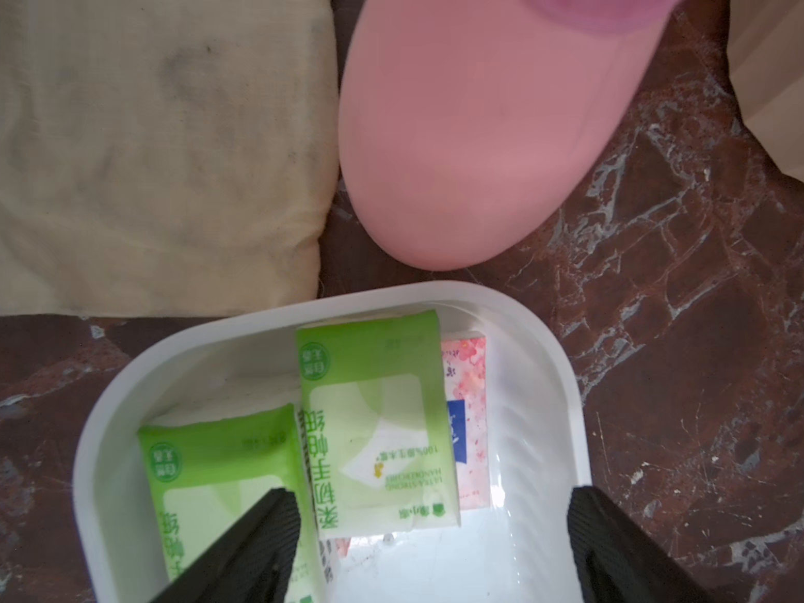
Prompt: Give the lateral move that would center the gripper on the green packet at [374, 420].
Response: 0.020 m to the left

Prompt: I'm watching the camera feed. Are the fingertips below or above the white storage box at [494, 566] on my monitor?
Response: Above

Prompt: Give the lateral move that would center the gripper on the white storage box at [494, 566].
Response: 0.035 m to the right

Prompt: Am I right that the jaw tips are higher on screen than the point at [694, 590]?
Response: Yes

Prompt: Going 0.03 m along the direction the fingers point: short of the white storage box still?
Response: Yes

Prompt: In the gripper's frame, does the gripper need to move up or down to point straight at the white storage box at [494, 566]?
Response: Down

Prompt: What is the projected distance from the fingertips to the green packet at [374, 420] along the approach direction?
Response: 0.029 m

